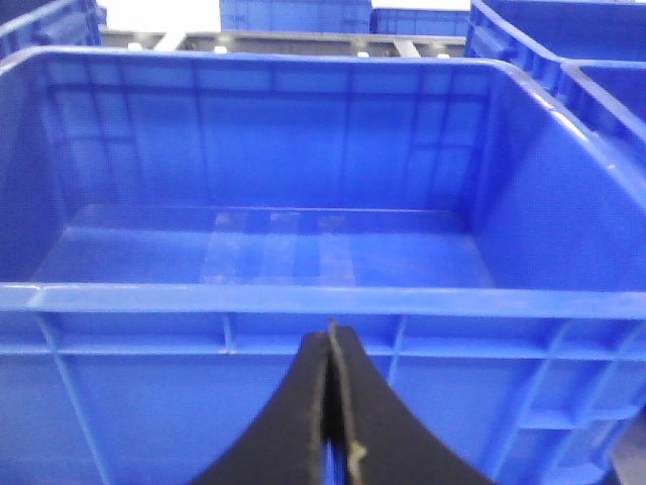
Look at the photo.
depth to the blue crate at (203, 206) = 50 centimeters.
left or right the blue crate at (203, 206) = Left.
